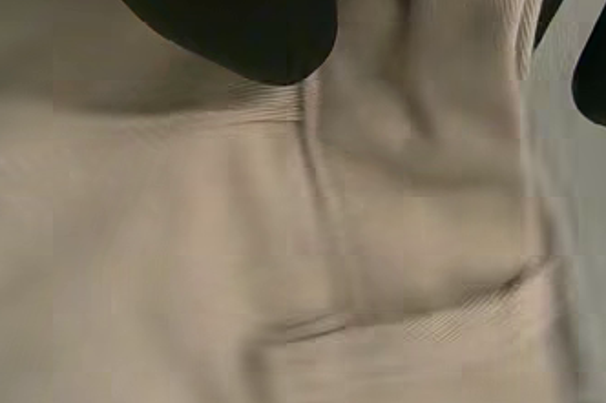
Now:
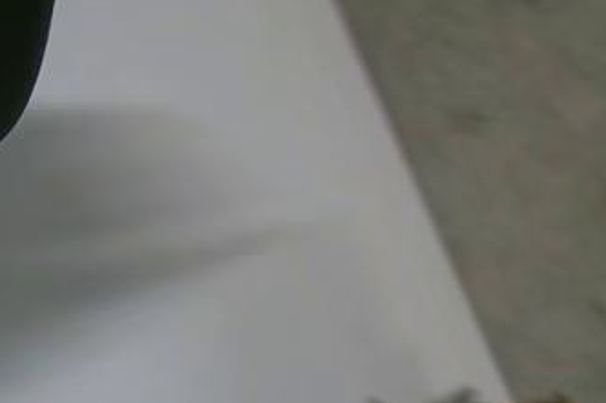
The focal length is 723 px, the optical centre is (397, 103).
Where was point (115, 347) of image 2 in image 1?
out of view
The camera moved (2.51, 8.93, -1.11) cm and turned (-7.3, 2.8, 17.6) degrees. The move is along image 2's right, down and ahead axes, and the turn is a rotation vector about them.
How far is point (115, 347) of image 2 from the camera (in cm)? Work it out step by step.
Same point in image 1: out of view, so can't triangulate
Depth by eye: about 25.2 cm
